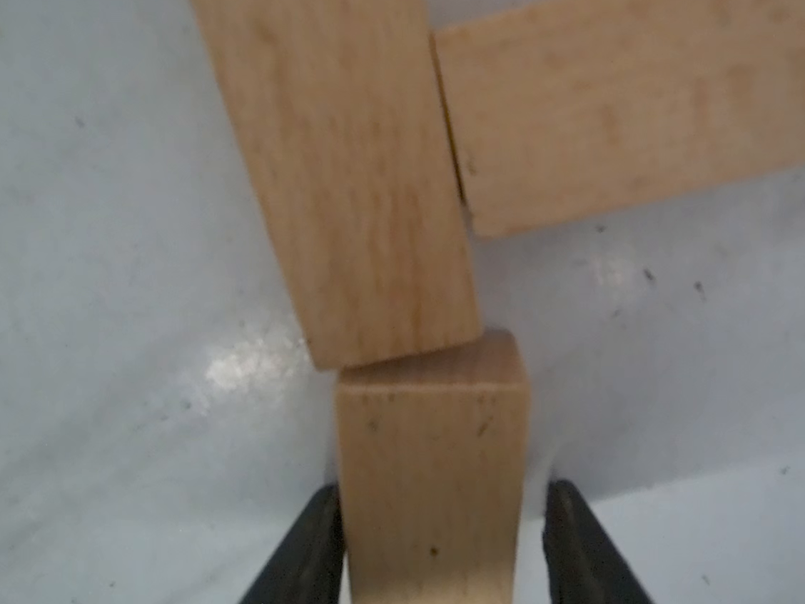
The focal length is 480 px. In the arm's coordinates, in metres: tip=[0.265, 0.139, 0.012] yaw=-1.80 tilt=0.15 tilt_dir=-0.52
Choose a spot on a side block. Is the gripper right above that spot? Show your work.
Side block: pixel (766, 58)
Going straight down, the gripper lands at: (449, 508)
Gap right in the picture ≈ 0.035 m
Gap up in the picture ≈ 0.079 m
Picture right, in the arm's axes = (cos(yaw), sin(yaw)) = (cos(-1.80), sin(-1.80)) = (-0.227, -0.974)
Picture up, in the arm's axes = (-sin(yaw), cos(yaw)) = (0.974, -0.227)
Move = gap right * picture right + gap up * picture up = 0.035 * (-0.227, -0.974) + 0.079 * (0.974, -0.227) = (0.069, -0.052) m
Goal = tip + move = (0.265, 0.139) + (0.069, -0.052) = (0.334, 0.087) m
Length of the move = sqrt(0.069^2 + (-0.052)^2) = 0.086 m
Lined up (within 0.02 m)? 0.086 >= 0.02, so no
